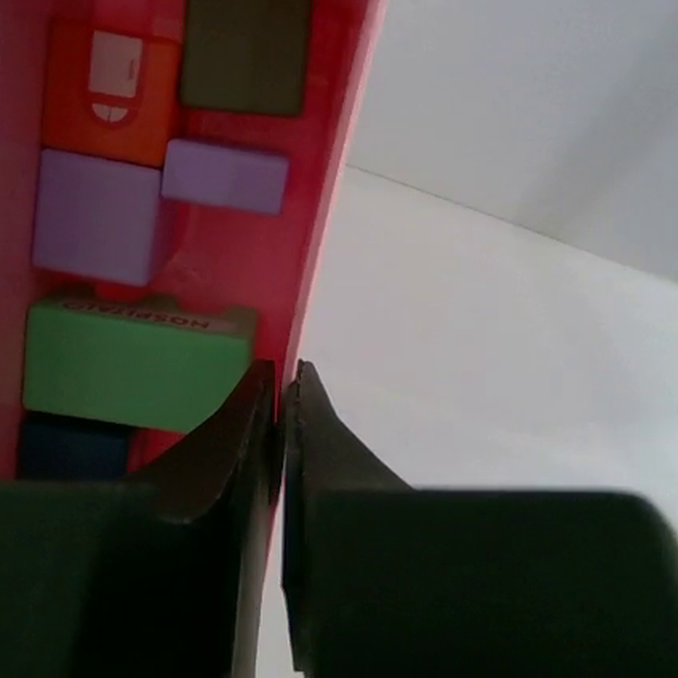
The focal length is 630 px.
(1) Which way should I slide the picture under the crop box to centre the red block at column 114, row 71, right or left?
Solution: right
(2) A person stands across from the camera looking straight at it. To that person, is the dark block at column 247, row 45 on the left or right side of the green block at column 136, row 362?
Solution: left
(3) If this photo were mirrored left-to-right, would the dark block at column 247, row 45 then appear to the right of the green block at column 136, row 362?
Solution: no
